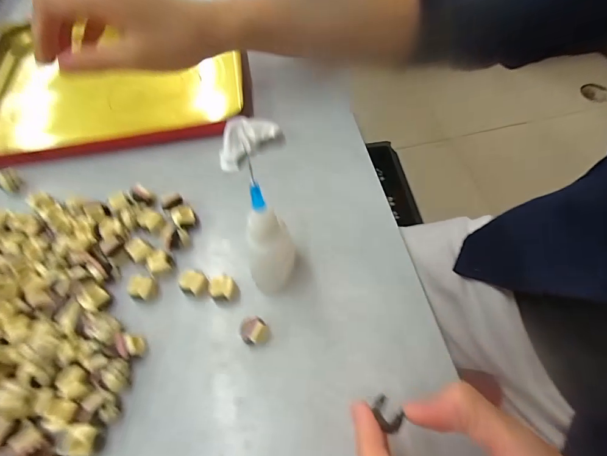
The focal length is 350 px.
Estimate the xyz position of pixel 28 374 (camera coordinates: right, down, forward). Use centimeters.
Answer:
(-15.0, 8.0, 19.1)

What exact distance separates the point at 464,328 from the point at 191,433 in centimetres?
30.3

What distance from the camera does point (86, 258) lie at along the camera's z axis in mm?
230

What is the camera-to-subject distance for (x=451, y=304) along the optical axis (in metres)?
0.393

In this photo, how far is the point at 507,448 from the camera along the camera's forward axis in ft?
0.467

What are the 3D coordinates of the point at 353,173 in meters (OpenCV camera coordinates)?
(0.040, -0.044, 0.281)

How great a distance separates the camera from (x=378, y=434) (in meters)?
0.150

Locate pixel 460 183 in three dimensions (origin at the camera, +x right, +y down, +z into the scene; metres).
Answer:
(0.564, -0.161, 1.259)

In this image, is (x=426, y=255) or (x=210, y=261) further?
(x=426, y=255)

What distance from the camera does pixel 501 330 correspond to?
35.2 centimetres

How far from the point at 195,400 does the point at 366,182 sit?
190 millimetres

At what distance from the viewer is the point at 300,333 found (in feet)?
0.704

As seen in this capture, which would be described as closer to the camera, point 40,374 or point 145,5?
point 40,374

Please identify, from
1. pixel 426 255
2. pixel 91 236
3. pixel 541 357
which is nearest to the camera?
pixel 91 236

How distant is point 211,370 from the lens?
0.206 meters

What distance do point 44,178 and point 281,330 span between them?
236 mm

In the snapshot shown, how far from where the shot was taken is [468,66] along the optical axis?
341 millimetres

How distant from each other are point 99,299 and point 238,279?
0.284 ft

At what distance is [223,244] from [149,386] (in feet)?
0.323

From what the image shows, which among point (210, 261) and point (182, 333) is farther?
point (210, 261)

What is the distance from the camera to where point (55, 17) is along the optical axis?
0.789 feet

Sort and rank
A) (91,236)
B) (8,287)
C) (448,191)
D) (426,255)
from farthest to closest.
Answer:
(448,191) > (426,255) > (91,236) > (8,287)

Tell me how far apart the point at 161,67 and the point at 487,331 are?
38.8 centimetres
